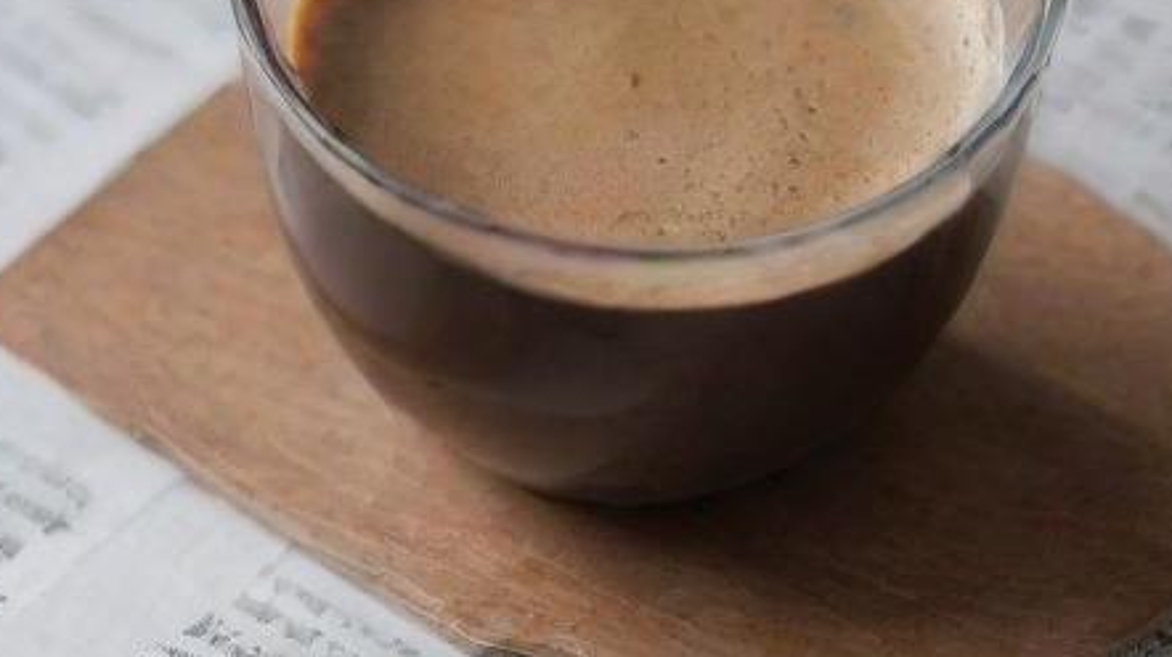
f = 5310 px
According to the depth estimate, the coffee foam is 19.9in from the camera.
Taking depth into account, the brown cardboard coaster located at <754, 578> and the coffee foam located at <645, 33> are 2.1in apart.
